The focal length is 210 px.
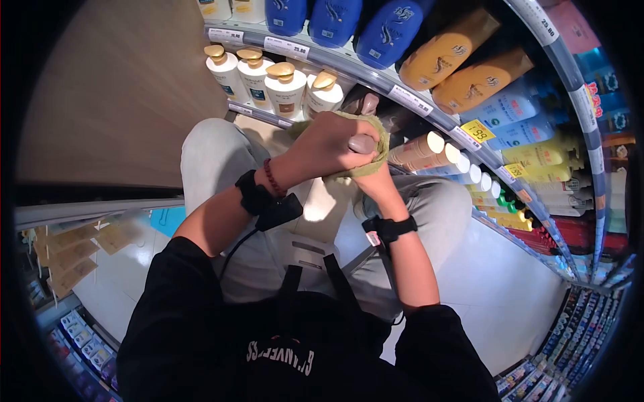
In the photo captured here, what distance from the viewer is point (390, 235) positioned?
0.308 m

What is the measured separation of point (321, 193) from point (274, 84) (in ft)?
1.557

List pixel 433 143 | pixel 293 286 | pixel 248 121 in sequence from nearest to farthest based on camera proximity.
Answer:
pixel 293 286 < pixel 433 143 < pixel 248 121

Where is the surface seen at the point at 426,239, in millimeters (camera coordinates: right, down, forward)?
(174, 68, 331)

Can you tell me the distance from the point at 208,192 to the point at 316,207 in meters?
0.538

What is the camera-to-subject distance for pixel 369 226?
356 millimetres

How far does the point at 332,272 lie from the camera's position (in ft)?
1.472

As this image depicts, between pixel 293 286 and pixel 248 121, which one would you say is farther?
pixel 248 121

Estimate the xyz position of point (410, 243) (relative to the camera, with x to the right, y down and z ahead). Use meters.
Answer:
(0.126, 0.066, 0.294)

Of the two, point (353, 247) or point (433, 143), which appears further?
point (353, 247)

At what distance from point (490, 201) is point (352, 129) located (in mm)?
638

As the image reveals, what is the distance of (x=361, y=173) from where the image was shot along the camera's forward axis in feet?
0.843

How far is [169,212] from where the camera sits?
514 millimetres

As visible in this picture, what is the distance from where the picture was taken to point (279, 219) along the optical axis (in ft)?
0.958

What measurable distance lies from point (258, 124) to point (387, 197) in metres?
0.642

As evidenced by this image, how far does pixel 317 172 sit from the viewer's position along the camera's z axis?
239 mm

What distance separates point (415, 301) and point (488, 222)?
2.585 ft

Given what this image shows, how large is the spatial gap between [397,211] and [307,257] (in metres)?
0.346

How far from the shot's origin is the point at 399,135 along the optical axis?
0.637 meters

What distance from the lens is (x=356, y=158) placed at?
0.821ft

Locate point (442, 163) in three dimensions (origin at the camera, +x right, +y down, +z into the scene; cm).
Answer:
(30.1, -10.0, 47.3)

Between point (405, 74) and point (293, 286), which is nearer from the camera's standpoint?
point (405, 74)

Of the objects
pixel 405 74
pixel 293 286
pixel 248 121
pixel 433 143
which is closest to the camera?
pixel 405 74
